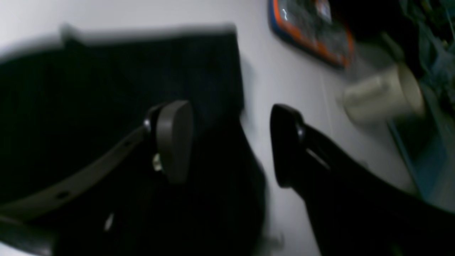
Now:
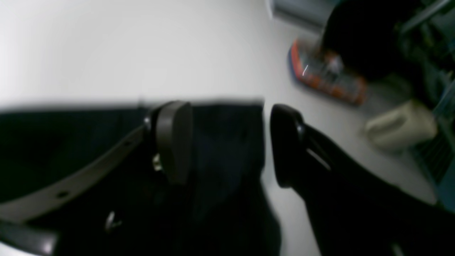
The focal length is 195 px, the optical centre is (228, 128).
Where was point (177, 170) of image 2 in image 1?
on the gripper
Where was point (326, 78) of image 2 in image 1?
[309, 33]
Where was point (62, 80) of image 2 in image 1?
out of view
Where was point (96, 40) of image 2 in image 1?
out of view
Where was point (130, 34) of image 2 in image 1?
out of view
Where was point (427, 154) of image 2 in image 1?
[402, 127]
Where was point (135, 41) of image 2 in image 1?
out of view
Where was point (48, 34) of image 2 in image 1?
out of view
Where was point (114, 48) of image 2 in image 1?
out of view
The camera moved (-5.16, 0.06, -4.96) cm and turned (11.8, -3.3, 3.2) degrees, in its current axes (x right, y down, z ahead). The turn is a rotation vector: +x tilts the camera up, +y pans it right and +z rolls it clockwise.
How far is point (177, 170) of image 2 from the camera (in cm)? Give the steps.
Match in image 1: it moves with the camera, so can't triangulate
Depth ~ 8.9 cm
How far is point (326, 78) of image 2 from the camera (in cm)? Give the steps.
Match in image 1: (309, 33)
Lens distortion: small
Corrected for the turn = (309, 33) rotated by (-11.8, 3.3, -3.2) degrees = (312, 73)
Disparity in x = 312 - 326 = -14 px
Pixels from centre = 312 - 228 = 84 px
Depth = (focal length * move right - pixels from centre * move ahead) / disparity = (195 * (-5.16) - 84 * (-4.96)) / (-14) = (-1006.2 - (-416.64)) / (-14) = -589.56 / (-14) = 42.1 cm
